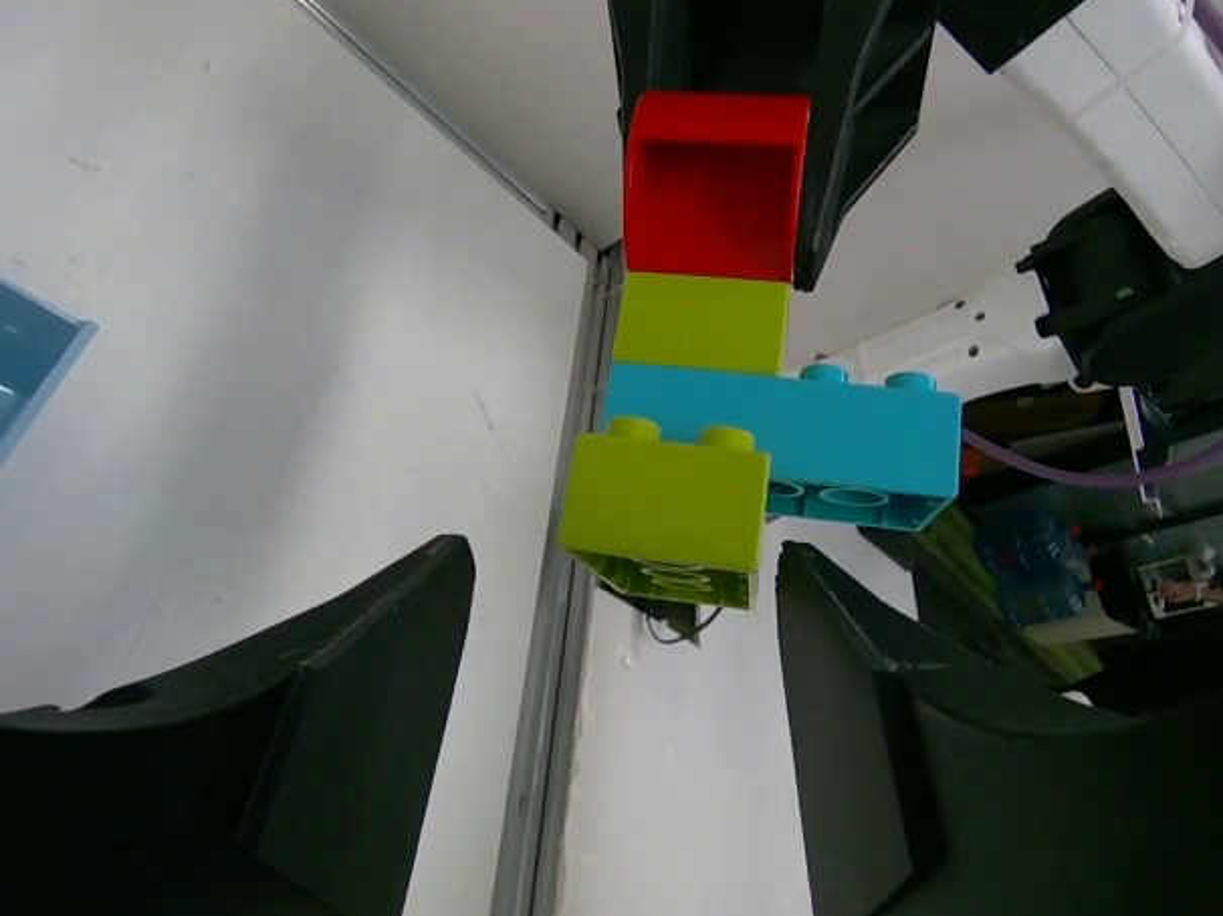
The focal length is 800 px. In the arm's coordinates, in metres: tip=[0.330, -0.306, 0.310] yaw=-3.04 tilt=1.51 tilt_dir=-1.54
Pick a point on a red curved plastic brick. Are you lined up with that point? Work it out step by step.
Red curved plastic brick: pixel (715, 160)
Spot straight below the gripper: (613, 557)
Offset right in the picture ≈ -0.021 m, ignoring height (the point only appears right of the landing spot because of the viewpoint)
Offset up in the picture ≈ 0.057 m
Picture right, in the arm's axes = (cos(yaw), sin(yaw)) = (cos(-3.04), sin(-3.04)) = (-0.995, -0.101)
Picture up, in the arm's axes = (-sin(yaw), cos(yaw)) = (0.101, -0.995)
Move = offset right * picture right + offset up * picture up = -0.021 * (-0.995, -0.101) + 0.057 * (0.101, -0.995) = (0.027, -0.055) m
New position = tip + move = (0.330, -0.306) + (0.027, -0.055) = (0.357, -0.361) m
Distance to move = sqrt(0.027^2 + (-0.055)^2) = 0.061 m
Lined up (within 0.02 m)? 0.061 >= 0.02, so no
